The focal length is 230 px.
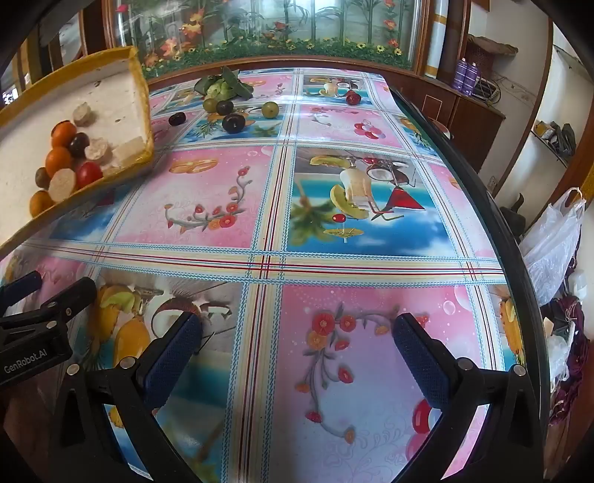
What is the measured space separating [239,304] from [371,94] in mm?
429

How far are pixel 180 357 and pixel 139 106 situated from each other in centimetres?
23.1

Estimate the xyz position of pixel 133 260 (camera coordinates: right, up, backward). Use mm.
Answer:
(-116, -9, -134)

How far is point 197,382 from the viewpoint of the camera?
0.300 ft

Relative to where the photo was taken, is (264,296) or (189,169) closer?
(264,296)

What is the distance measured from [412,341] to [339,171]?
152 mm

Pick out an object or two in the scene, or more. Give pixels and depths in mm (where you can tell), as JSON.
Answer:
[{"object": "glossy patterned cloth", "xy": [334, 260], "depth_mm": 136}, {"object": "plastic bag", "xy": [553, 242]}]

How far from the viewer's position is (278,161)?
19.8cm

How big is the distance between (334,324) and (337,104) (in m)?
0.330

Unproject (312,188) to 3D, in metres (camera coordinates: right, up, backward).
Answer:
(0.013, 0.047, -0.175)

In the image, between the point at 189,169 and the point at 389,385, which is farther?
the point at 189,169

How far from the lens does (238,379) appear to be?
0.094 meters

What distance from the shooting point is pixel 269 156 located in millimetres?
203

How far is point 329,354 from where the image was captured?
0.103 meters

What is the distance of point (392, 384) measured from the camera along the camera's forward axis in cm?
9.1

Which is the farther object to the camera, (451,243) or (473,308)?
(451,243)

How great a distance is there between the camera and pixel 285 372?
9.7 centimetres

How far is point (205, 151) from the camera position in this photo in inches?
8.43
